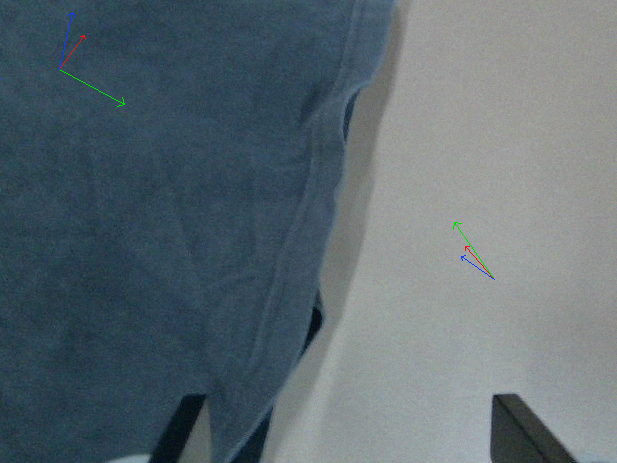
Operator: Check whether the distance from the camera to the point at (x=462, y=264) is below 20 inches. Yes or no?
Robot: yes
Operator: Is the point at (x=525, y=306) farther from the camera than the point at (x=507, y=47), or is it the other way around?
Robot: the point at (x=507, y=47)
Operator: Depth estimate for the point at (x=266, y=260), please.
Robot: 9.5 inches
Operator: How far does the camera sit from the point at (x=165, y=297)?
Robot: 9.0 inches
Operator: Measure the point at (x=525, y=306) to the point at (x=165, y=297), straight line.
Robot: 7.2 inches
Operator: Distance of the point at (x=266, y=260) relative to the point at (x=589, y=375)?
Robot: 6.7 inches
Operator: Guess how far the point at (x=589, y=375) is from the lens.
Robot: 9.4 inches
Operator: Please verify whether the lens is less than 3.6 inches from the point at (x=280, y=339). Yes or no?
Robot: no
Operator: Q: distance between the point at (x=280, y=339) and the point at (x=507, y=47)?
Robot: 9.4 inches
